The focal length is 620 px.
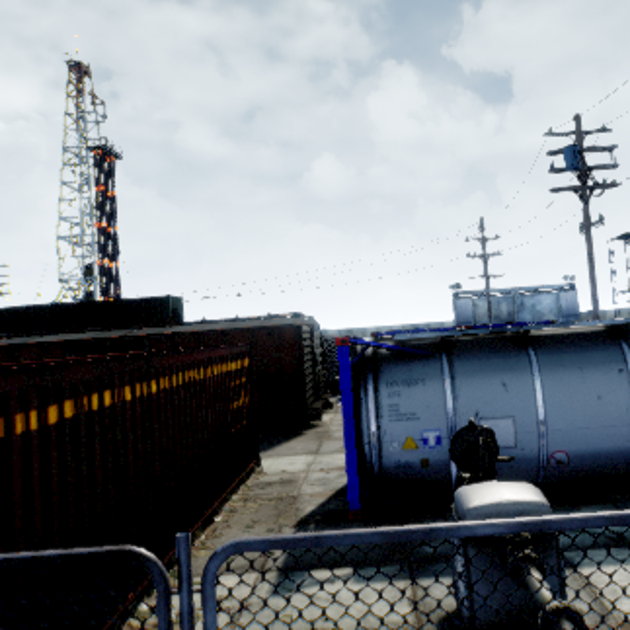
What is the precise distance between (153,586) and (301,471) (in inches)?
464

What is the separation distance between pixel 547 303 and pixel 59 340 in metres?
46.7

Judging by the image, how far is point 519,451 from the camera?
34.2ft

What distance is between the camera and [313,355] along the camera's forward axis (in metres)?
23.9

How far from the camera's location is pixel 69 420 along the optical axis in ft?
21.0

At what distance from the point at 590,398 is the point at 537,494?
472 centimetres

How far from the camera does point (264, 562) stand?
8.92m

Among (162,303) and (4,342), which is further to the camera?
(162,303)

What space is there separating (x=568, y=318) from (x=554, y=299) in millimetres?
2199

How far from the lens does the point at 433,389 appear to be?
34.6ft

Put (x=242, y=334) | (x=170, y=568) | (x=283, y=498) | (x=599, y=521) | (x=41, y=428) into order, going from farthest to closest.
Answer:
(x=242, y=334) → (x=283, y=498) → (x=170, y=568) → (x=41, y=428) → (x=599, y=521)

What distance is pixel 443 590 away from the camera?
7393mm

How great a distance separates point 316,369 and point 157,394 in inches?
625

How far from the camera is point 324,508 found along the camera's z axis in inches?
447

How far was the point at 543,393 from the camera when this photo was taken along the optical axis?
10331 millimetres

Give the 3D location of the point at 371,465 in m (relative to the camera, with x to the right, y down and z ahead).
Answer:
(1.01, 2.55, 10.67)

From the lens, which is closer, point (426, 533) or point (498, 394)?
point (426, 533)

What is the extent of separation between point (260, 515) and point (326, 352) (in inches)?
831

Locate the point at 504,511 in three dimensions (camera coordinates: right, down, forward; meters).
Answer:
(1.86, 1.92, 6.01)

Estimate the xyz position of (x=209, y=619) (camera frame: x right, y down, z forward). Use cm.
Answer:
(-47, 140, 299)

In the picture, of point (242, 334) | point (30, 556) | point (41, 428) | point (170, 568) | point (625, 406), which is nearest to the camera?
point (30, 556)

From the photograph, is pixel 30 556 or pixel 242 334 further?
pixel 242 334

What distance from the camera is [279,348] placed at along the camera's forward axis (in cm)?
2078
